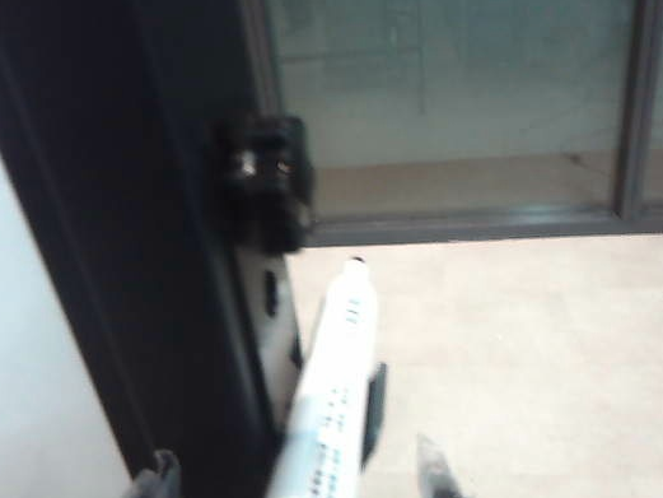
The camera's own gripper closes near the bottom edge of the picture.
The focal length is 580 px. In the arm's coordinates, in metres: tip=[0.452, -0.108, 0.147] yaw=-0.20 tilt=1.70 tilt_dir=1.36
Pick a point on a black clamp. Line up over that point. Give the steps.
Black clamp: at (266, 180)
Where the gripper would land: (299, 474)
Error right in the image ≈ 0.001 m
Error up in the image ≈ 0.005 m
Image right, in the arm's axes = (cos(yaw), sin(yaw)) = (cos(-0.20), sin(-0.20)) = (0.980, -0.199)
Image up, in the arm's axes = (-sin(yaw), cos(yaw)) = (0.199, 0.980)
Move = error right * image right + error up * image up = 0.001 * (0.980, -0.199) + 0.005 * (0.199, 0.980) = (0.002, 0.005) m
Goal = tip + move = (0.452, -0.108) + (0.002, 0.005) = (0.454, -0.103) m
Distance to move = sqrt(0.002^2 + 0.005^2) = 0.005 m
Already lined up (within 0.02 m)? 0.005 < 0.02, so yes
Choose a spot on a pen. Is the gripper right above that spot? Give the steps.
Pen: at (335, 390)
Where the gripper would land: (299, 474)
Error right in the image ≈ 0.006 m
Error up in the image ≈ 0.017 m
Image right, in the arm's axes = (cos(yaw), sin(yaw)) = (cos(-0.20), sin(-0.20)) = (0.980, -0.199)
Image up, in the arm's axes = (-sin(yaw), cos(yaw)) = (0.199, 0.980)
Move = error right * image right + error up * image up = 0.006 * (0.980, -0.199) + 0.017 * (0.199, 0.980) = (0.009, 0.015) m
Goal = tip + move = (0.452, -0.108) + (0.009, 0.015) = (0.461, -0.093) m
Distance to move = sqrt(0.009^2 + 0.015^2) = 0.017 m
Lined up (within 0.02 m)? 0.017 < 0.02, so yes
